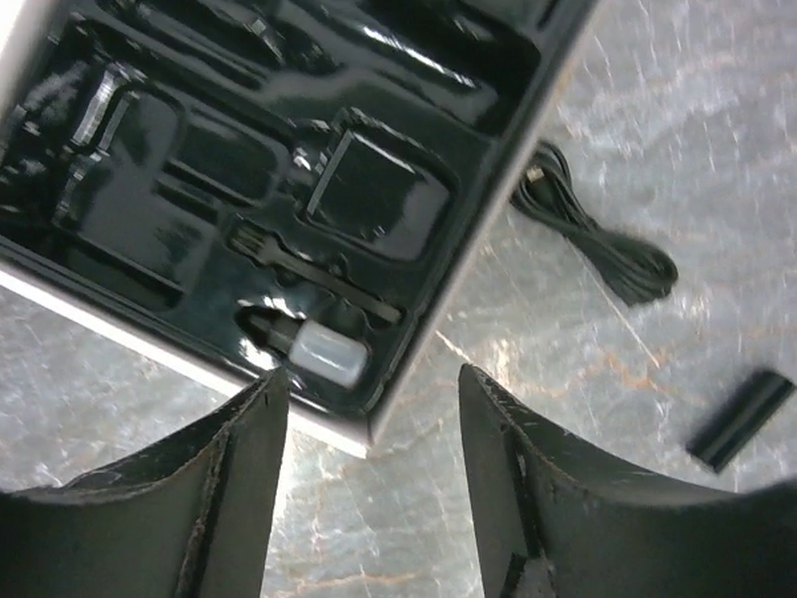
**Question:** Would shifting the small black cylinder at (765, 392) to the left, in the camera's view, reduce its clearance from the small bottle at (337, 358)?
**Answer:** yes

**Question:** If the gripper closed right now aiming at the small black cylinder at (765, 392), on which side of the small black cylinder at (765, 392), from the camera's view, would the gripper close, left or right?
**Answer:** left

